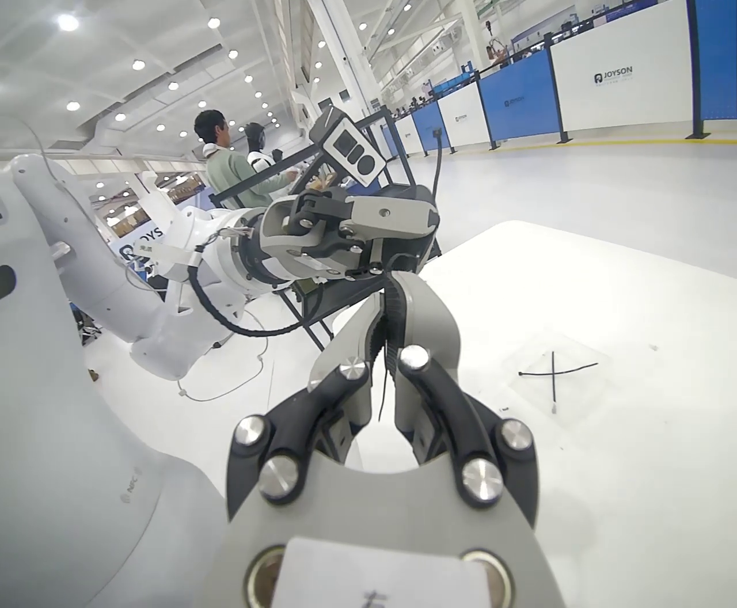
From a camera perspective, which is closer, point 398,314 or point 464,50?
point 398,314

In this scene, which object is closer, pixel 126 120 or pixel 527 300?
pixel 527 300

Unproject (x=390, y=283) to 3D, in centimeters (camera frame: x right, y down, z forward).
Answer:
(0.6, -0.5, 12.0)

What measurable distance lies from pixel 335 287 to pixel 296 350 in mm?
833

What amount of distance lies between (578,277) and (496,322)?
0.17 meters

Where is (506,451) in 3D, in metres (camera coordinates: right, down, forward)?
(0.030, 0.037, 0.065)

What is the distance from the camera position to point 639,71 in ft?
6.72

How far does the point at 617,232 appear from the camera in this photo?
1.56m

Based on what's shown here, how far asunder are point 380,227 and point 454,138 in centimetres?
528.0

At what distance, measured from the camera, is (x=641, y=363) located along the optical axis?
13.18 inches

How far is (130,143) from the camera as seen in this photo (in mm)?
5026

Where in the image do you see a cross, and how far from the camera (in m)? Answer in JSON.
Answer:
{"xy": [553, 372], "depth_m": 0.374}

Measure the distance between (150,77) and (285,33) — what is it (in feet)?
7.63

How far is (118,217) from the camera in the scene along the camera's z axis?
5276 mm

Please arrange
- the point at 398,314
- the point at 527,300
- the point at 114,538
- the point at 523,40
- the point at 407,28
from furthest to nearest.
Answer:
the point at 407,28, the point at 523,40, the point at 527,300, the point at 114,538, the point at 398,314

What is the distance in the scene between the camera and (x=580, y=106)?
262.7cm

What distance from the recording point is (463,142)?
14.501 ft

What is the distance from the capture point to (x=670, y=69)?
1864 mm
